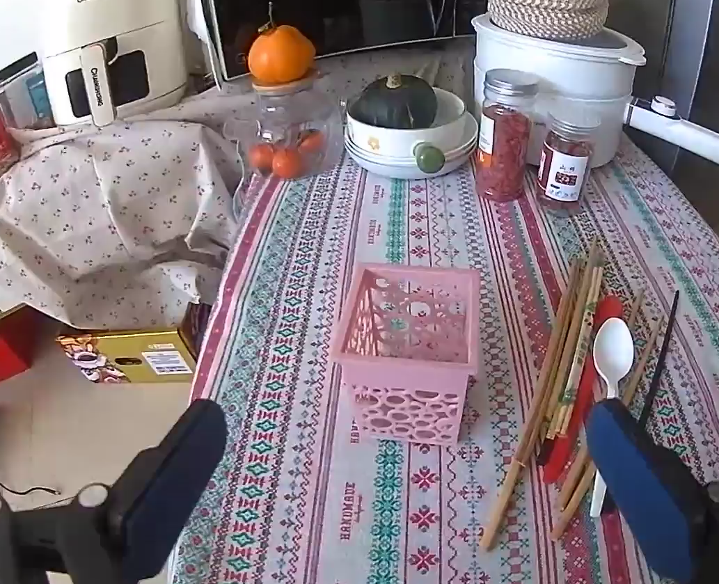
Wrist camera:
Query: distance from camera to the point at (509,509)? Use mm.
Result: 239
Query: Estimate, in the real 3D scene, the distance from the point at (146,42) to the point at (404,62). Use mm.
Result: 414
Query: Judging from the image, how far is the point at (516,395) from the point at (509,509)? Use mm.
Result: 91
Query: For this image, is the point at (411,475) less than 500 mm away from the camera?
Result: Yes
